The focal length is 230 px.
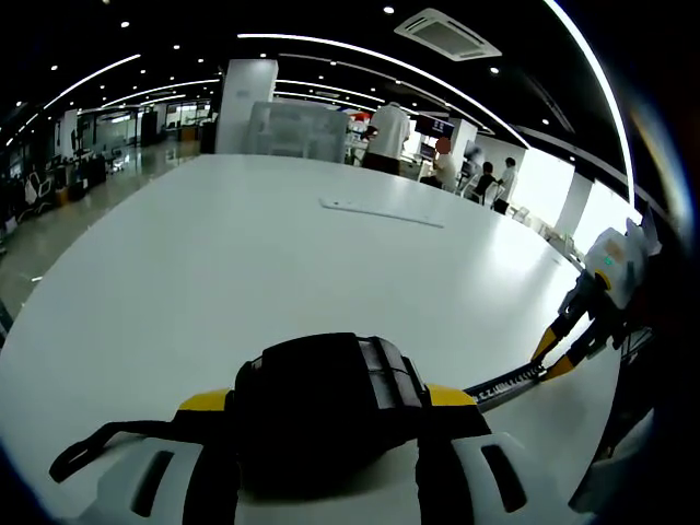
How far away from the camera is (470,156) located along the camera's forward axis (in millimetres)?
4345

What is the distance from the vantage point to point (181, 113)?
144.39 inches

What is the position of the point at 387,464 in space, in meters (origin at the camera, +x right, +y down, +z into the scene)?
(0.032, 0.116, 0.109)

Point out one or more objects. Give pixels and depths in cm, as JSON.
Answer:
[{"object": "case", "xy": [329, 399], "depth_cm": 6.5}]

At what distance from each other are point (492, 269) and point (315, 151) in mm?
905

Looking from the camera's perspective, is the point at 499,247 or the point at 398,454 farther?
the point at 499,247

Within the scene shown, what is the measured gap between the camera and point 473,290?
30.1 cm

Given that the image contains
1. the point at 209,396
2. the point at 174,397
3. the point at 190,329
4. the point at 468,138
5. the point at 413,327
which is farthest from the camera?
the point at 468,138

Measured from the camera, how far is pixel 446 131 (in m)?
3.189

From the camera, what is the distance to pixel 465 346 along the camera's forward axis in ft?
0.677

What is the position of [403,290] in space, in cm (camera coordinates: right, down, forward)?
(7.7, 1.3, 26.2)

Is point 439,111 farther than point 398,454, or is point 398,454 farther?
point 439,111

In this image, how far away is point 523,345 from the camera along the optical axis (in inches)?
8.78

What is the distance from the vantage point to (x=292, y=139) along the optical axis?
2.990 ft

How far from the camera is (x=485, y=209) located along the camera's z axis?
1.089 m

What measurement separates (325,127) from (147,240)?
981 mm

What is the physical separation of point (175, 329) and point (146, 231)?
208 millimetres

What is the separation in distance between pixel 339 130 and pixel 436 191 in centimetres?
55.7
